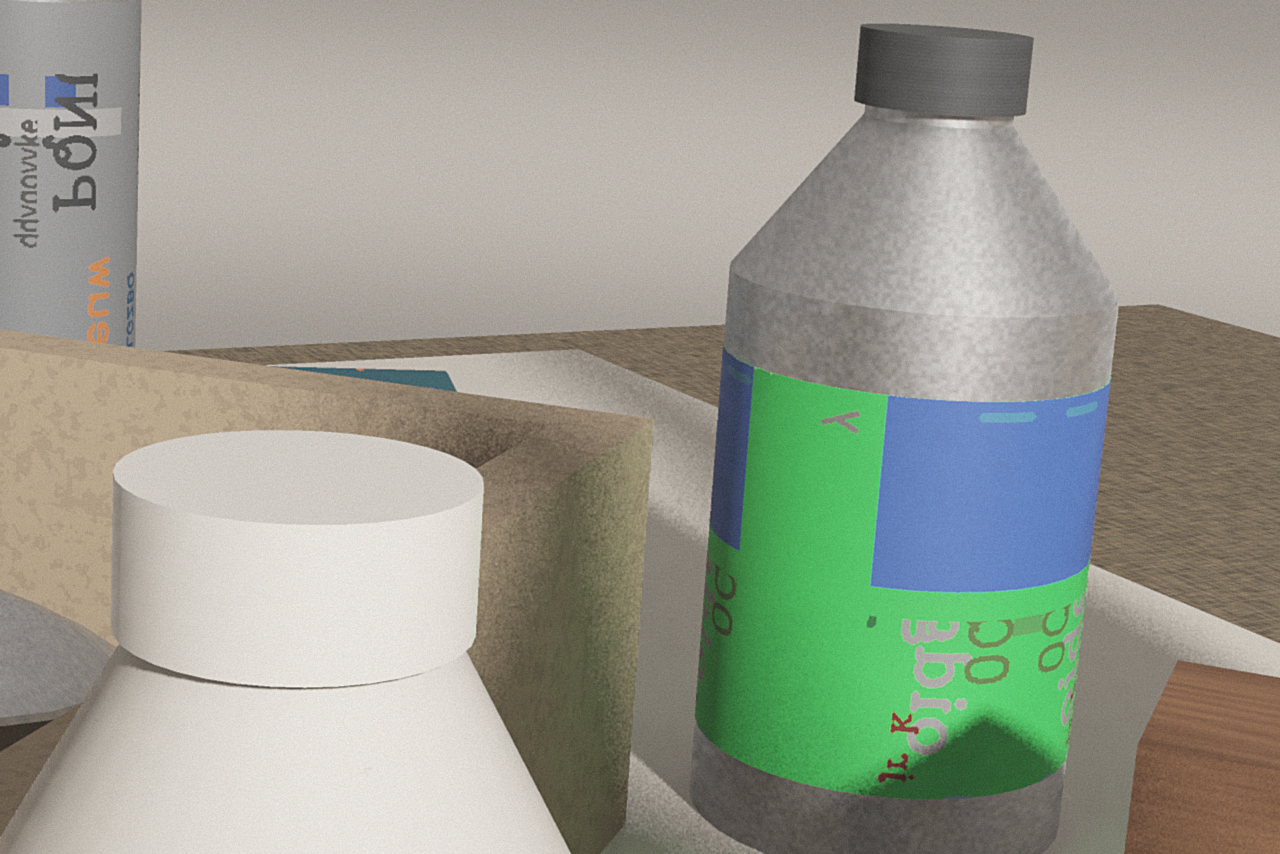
[request] depth from camera for the spot at pixel [402, 443]
A) 98 millimeters
B) 143 millimeters
C) 67 millimeters
D) 207 millimeters
[reply] D
[request] What's the camera's distance to the bottle @ [905, 478]?
A) 396 millimeters
B) 850 millimeters
C) 1826 millimeters
D) 184 millimeters
[reply] A
[request] Which is further off, the spot at pixel [895, 262] or the spot at pixel [1122, 369]?
A) the spot at pixel [1122, 369]
B) the spot at pixel [895, 262]
[reply] A
[request] What distance separates the spot at pixel [1260, 633] from the camera?
A) 3583 millimeters
B) 6566 millimeters
[reply] A
[request] what depth is the spot at pixel [930, 292] at
A) 391 millimeters
B) 203 millimeters
[reply] A
